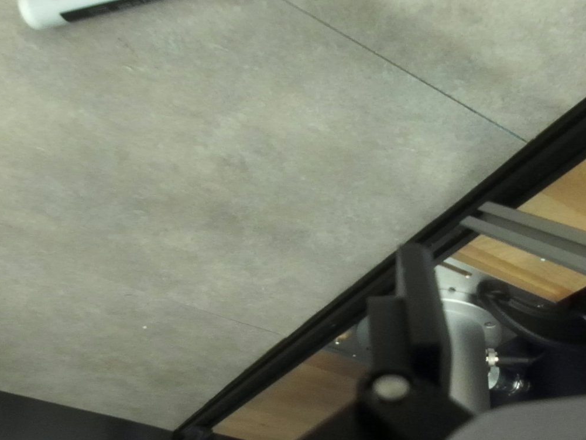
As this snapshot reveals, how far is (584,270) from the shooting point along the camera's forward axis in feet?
1.030

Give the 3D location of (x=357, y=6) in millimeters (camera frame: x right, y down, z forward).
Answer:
(31, -101, 304)

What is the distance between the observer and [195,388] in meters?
0.708

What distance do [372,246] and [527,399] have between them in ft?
0.817

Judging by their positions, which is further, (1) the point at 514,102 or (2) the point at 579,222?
(2) the point at 579,222

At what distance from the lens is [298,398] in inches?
27.50

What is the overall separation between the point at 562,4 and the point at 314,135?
0.501 ft

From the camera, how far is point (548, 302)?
0.504 metres

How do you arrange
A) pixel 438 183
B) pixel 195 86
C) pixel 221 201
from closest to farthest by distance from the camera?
1. pixel 195 86
2. pixel 438 183
3. pixel 221 201

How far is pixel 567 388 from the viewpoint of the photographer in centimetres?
55.2

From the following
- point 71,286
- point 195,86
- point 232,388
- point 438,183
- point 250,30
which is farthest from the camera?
point 232,388

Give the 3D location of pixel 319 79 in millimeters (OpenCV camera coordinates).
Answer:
(15, -75, 343)

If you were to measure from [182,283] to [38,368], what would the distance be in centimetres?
27.7

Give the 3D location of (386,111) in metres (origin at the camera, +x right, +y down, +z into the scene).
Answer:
(0.053, -0.061, 0.354)

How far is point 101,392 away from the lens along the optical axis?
749 mm

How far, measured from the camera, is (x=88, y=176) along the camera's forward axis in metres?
0.438

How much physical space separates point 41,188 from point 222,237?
123 millimetres

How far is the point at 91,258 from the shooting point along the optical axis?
20.37 inches

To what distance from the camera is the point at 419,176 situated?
39.0cm

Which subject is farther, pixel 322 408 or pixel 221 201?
pixel 322 408

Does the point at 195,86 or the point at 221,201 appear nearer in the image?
the point at 195,86

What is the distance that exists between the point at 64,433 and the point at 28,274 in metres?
0.330

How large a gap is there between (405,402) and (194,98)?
295 mm
